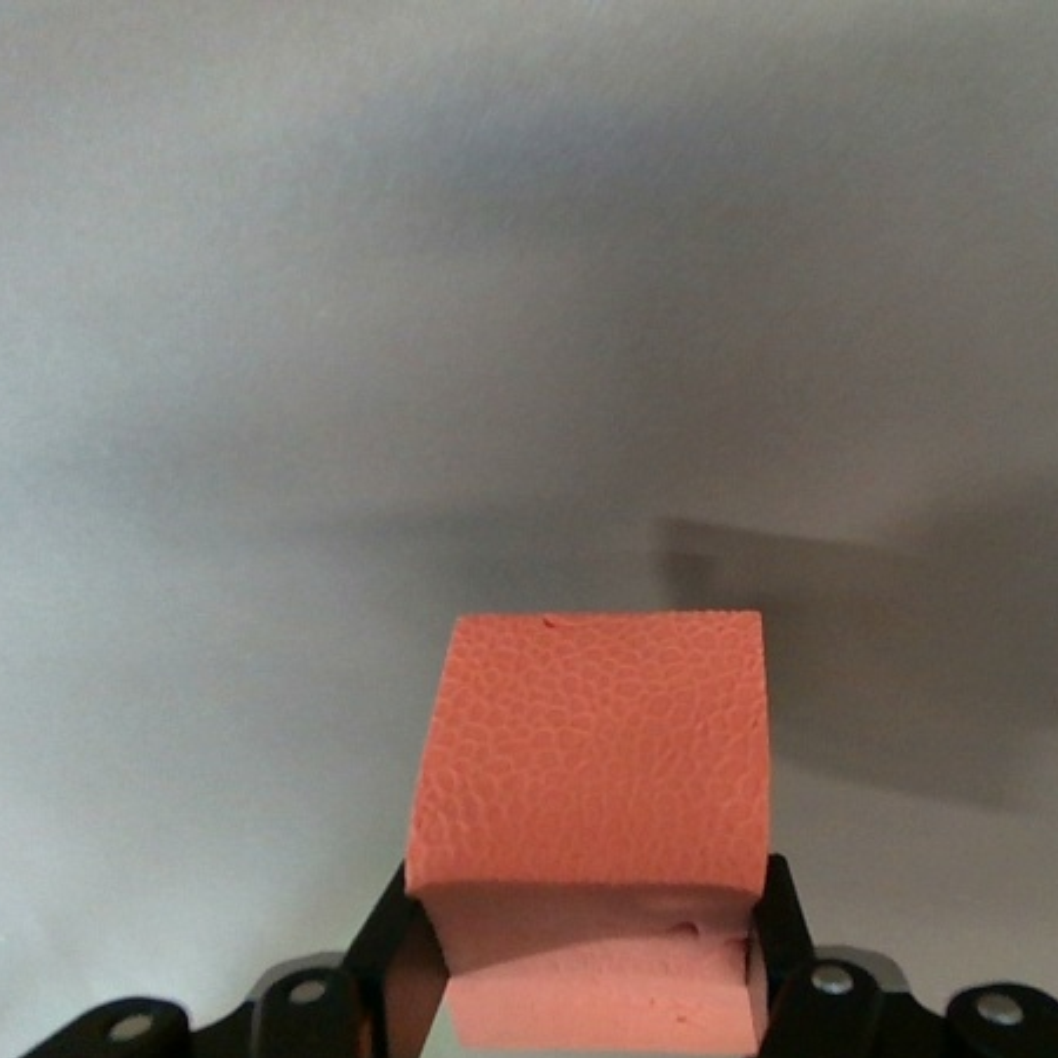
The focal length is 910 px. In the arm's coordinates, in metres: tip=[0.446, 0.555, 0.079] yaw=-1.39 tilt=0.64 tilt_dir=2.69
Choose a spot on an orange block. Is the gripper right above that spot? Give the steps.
Orange block: pixel (588, 777)
Where the gripper would land: (594, 899)
Error right in the picture: about -0.001 m
Error up in the picture: about 0.029 m
Picture right, in the arm's axes = (cos(yaw), sin(yaw)) = (cos(-1.39), sin(-1.39)) = (0.180, -0.984)
Picture up, in the arm's axes = (-sin(yaw), cos(yaw)) = (0.984, 0.180)
Move = error right * picture right + error up * picture up = -0.001 * (0.180, -0.984) + 0.029 * (0.984, 0.180) = (0.028, 0.006) m
Target = tip + move = (0.446, 0.555) + (0.028, 0.006) = (0.474, 0.561) m
Distance to move = sqrt(0.028^2 + 0.006^2) = 0.029 m
Lined up (within 0.02 m)? 0.029 >= 0.02, so no
